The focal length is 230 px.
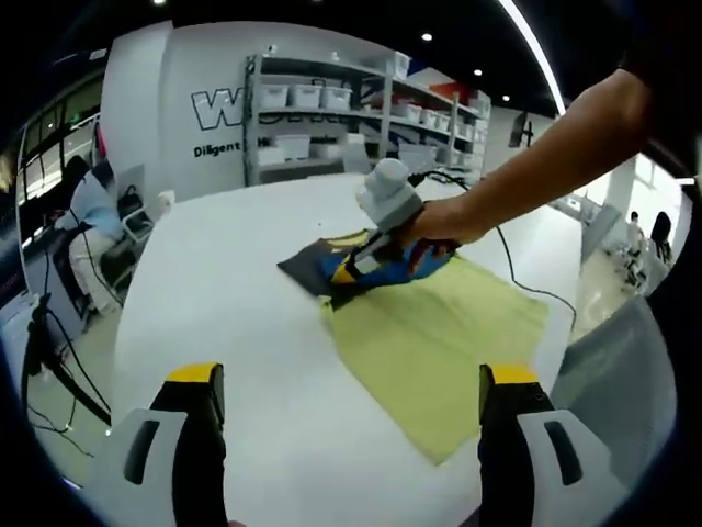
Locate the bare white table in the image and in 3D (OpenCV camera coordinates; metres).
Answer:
(219, 318), at (-0.191, 0.078, 0.281)

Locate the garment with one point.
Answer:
[385, 275]

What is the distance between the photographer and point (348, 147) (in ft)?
7.394

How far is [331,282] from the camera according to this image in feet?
1.192

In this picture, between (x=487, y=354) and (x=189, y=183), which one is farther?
(x=189, y=183)

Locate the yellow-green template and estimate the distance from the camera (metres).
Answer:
(439, 340), 0.279 metres

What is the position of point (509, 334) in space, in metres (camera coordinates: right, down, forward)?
(0.233, 0.108, 0.285)

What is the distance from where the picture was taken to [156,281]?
0.328 m

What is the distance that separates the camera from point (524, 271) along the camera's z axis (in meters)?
0.451

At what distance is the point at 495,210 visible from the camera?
23.1 centimetres

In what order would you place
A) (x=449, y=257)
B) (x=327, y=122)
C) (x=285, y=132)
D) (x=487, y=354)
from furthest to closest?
(x=327, y=122)
(x=285, y=132)
(x=449, y=257)
(x=487, y=354)

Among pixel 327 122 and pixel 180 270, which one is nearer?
pixel 180 270

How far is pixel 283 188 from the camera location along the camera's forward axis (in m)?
0.919

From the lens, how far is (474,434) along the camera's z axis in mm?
165

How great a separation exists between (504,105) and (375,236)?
6.349 meters

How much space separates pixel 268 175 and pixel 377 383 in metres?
2.597

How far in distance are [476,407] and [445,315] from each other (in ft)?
0.498

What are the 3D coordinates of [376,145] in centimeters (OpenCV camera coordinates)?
(29.2, -164.0, 295.9)

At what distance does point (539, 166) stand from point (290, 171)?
2681 millimetres

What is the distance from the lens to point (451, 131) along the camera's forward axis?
121.11 inches
